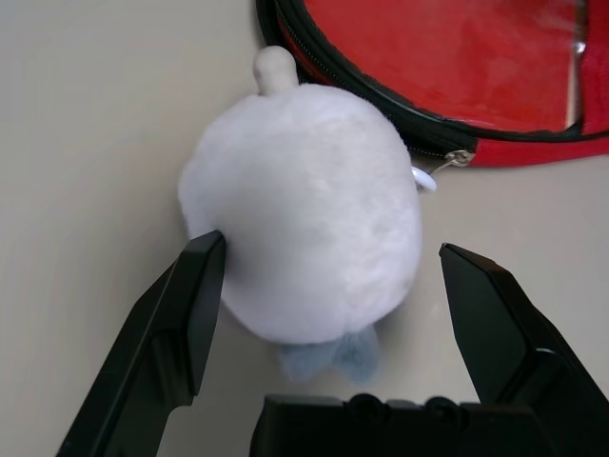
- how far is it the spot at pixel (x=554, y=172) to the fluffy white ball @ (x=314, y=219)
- approx 0.144 m
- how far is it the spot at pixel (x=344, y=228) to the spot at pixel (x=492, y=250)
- approx 0.098 m
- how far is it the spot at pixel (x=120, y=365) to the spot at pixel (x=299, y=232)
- approx 0.063 m
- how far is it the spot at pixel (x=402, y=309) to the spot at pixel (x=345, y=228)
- approx 0.071 m
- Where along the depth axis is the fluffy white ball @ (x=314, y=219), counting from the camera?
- It's roughly 0.117 m from the lens.
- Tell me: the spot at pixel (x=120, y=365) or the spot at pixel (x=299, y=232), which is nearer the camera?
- The nearer one is the spot at pixel (x=120, y=365).
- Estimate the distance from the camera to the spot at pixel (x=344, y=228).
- Roughly 0.118 m from the viewpoint.
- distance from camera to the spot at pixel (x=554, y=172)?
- Roughly 0.188 m.
